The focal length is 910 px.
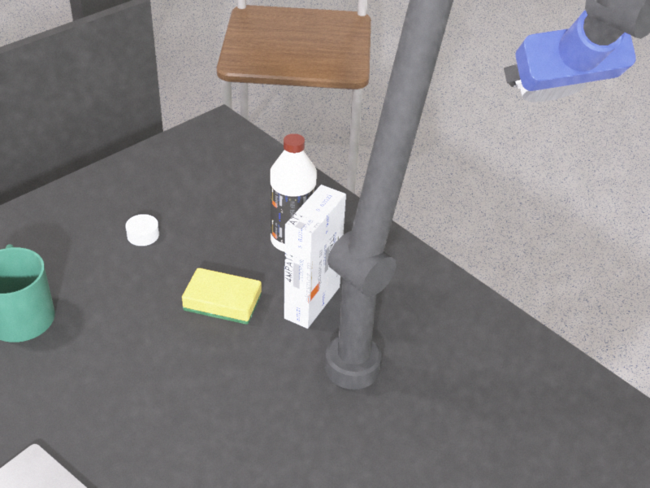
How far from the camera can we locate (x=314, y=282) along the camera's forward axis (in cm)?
123.4

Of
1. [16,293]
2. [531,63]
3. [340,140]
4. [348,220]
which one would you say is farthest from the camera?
[340,140]

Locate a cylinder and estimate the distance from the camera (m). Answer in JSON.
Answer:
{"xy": [142, 229], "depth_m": 1.384}

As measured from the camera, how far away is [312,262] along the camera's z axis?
3.927 feet

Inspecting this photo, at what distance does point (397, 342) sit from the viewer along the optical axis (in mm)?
1262

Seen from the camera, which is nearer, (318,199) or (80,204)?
(318,199)

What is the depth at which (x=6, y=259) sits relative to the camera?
1.251 m

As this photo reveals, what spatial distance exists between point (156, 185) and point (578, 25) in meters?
0.755

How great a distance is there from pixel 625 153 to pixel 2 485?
260.5cm

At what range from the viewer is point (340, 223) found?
1.240 meters

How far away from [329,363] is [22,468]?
15.55 inches

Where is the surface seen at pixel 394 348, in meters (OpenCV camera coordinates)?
(0.095, 0.143, 1.254)

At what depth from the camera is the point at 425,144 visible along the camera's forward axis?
316.0 cm

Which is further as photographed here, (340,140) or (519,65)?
(340,140)

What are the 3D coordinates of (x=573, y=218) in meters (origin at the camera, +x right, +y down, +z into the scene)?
(0.786, -0.081, 2.893)

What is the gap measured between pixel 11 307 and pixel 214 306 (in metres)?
0.266

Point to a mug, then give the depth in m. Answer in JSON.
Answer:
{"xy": [27, 303], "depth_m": 1.202}

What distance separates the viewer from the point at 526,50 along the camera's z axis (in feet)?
3.539

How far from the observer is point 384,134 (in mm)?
978
